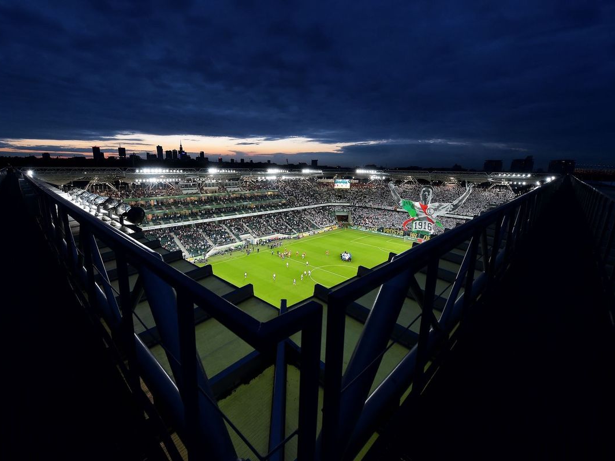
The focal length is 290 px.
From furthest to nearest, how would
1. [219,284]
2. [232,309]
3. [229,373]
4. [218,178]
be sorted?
[218,178] → [219,284] → [229,373] → [232,309]

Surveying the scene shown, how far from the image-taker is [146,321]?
4.74m

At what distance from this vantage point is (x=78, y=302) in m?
4.42

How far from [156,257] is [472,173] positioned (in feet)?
308

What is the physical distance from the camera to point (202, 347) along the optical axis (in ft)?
13.9

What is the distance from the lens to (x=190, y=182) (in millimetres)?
67676

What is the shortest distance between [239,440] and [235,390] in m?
0.53

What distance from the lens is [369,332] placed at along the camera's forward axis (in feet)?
7.70

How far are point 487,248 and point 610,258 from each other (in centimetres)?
659

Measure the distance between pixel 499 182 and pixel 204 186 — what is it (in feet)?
249

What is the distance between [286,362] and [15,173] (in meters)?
49.2

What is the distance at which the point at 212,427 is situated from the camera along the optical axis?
2.00 metres

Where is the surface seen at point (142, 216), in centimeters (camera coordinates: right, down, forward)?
(-632, -55, 1070)

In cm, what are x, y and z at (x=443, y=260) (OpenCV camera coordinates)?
(289, 64, 630)

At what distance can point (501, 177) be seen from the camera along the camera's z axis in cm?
7187

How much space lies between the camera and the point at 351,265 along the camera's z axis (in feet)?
138

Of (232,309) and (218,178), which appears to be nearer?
(232,309)

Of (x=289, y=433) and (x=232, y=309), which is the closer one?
(x=232, y=309)

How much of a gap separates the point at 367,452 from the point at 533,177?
275ft

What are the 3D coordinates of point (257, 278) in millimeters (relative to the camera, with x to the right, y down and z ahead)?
(-6145, 5895, 34598)

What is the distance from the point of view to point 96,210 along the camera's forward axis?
12.6 meters

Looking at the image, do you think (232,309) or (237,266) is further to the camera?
(237,266)

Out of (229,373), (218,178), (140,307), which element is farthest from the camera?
(218,178)
